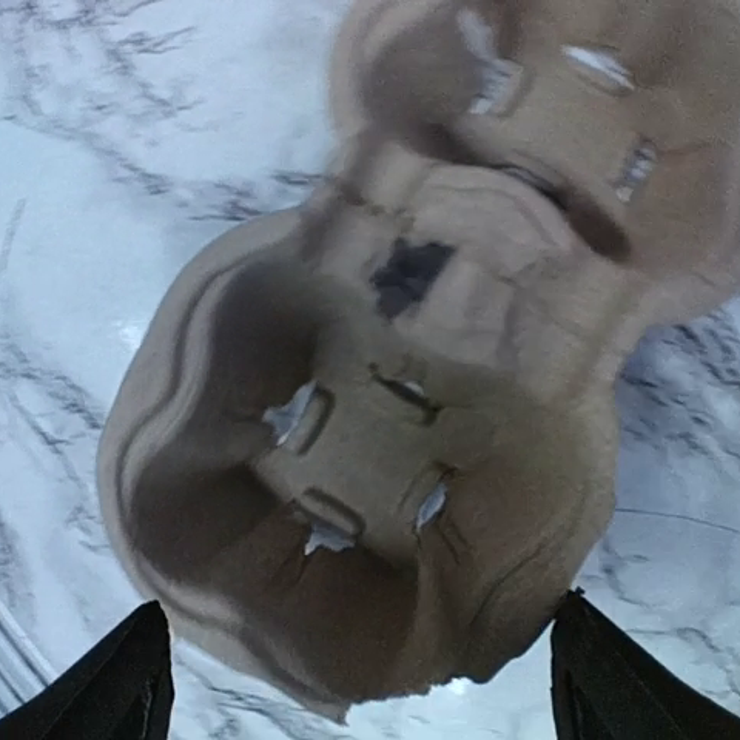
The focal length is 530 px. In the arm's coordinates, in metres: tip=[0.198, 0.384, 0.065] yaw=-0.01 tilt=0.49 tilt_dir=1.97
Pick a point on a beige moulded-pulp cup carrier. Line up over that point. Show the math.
Beige moulded-pulp cup carrier: at (356, 455)
Where the gripper would land: (376, 601)
Offset right in the image ≈ -0.007 m
Offset up in the image ≈ 0.030 m
Image right, in the arm's axes = (cos(yaw), sin(yaw)) = (cos(-0.01), sin(-0.01)) = (1.000, -0.010)
Image up, in the arm's axes = (-sin(yaw), cos(yaw)) = (0.010, 1.000)
Move = offset right × image right + offset up × image up = -0.007 × (1.000, -0.010) + 0.030 × (0.010, 1.000) = (-0.007, 0.030) m
New position = tip + move = (0.198, 0.384) + (-0.007, 0.030) = (0.191, 0.414) m
Length of the move = √((-0.007)² + 0.030²) = 0.031 m
Lined up before the move (within 0.02 m)? 0.031 ≥ 0.02, so no
